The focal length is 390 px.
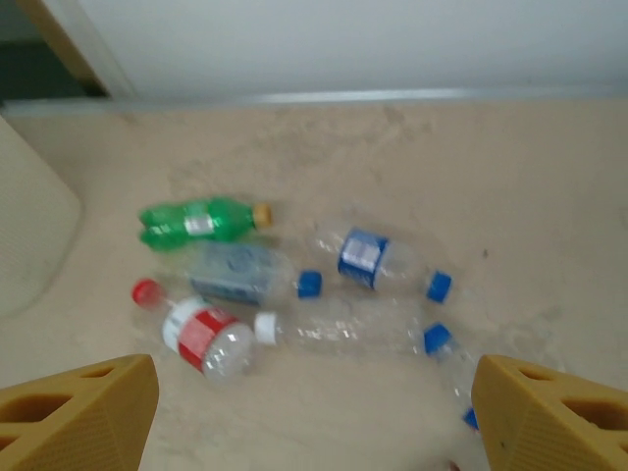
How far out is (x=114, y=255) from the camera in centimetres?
52.0

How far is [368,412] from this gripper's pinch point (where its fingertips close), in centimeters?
31.0

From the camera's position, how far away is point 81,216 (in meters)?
0.569

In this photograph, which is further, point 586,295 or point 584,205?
point 584,205

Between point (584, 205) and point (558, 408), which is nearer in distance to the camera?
point (558, 408)

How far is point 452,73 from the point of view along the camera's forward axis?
62.7 cm

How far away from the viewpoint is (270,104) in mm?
633

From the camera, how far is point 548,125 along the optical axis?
513 mm

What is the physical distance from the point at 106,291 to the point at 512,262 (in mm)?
490

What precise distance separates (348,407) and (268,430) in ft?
0.266

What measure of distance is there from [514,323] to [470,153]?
0.760 feet

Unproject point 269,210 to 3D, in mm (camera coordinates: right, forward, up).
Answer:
(-51, 467, 27)

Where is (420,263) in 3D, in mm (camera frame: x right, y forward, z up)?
(111, 395, -31)

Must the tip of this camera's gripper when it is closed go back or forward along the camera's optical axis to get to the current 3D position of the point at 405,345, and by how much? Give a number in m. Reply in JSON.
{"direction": "forward", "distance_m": 0.248}

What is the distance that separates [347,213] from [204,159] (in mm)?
247

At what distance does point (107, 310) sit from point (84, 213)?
0.587ft

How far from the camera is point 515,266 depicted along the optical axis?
0.418 metres

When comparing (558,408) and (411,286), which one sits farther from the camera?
(411,286)

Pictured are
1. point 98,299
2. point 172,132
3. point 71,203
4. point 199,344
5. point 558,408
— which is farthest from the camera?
point 172,132

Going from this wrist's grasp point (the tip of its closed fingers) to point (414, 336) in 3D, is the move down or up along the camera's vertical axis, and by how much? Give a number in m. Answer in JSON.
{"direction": "down", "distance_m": 0.057}

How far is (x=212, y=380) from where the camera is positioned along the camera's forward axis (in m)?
0.354

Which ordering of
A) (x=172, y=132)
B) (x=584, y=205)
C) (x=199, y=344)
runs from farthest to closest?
(x=172, y=132), (x=584, y=205), (x=199, y=344)

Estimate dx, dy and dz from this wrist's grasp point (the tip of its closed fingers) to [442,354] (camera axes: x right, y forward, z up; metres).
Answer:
(0.118, 0.256, -0.077)

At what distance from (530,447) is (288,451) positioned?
1.115 feet

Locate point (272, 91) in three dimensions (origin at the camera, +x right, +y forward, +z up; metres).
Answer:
(-0.074, 0.724, 0.265)

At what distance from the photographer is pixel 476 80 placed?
0.632 m

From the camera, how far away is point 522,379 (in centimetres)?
7.6
